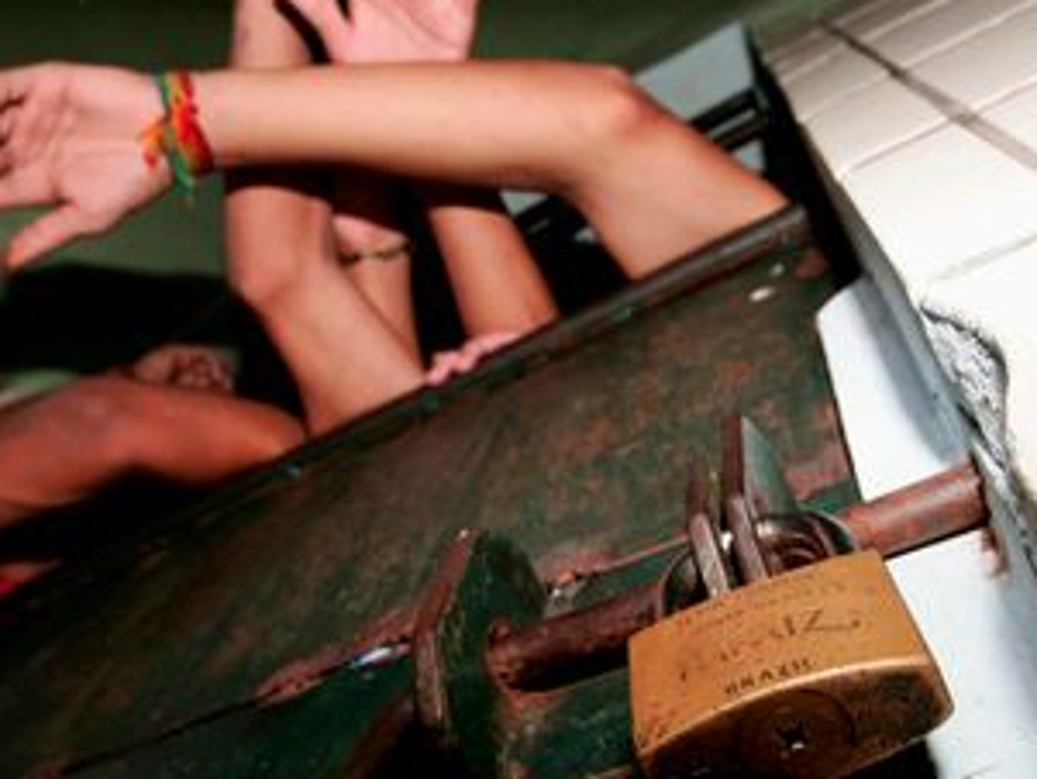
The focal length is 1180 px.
Input: Quick one: depth of the brass padlock, in cm?
Output: about 21.0 cm
Input: Camera-to-beaded wristband at (177, 132) range, in cm?
Output: about 57.9 cm
